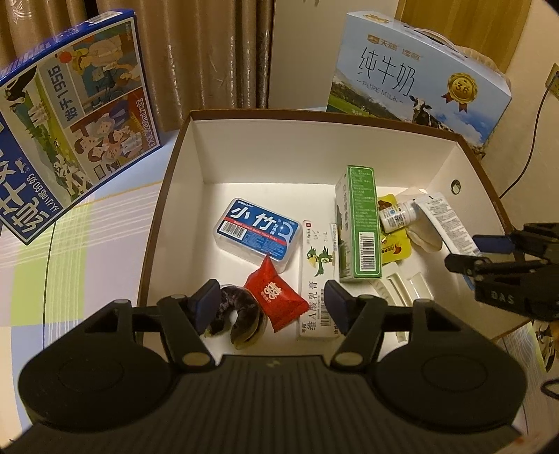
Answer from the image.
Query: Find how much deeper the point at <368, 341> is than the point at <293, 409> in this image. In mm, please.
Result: roughly 24 mm
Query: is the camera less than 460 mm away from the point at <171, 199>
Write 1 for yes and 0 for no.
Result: 1
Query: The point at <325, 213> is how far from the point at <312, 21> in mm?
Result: roughly 694 mm
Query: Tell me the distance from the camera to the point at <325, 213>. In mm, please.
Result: roughly 324 mm
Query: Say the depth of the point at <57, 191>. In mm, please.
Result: roughly 265 mm
